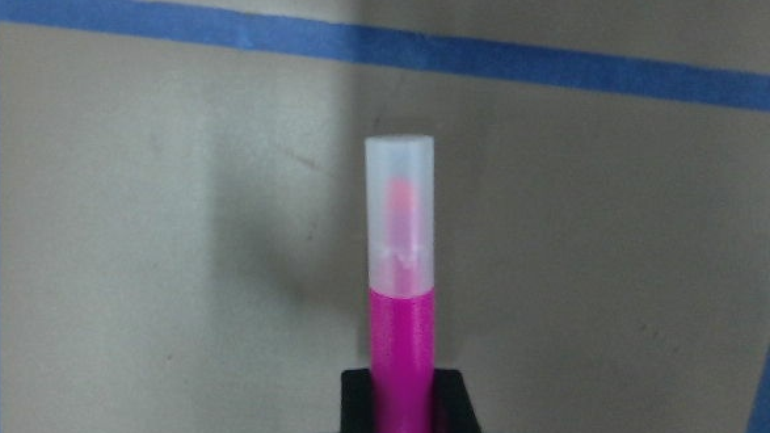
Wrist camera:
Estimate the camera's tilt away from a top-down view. 15 deg.
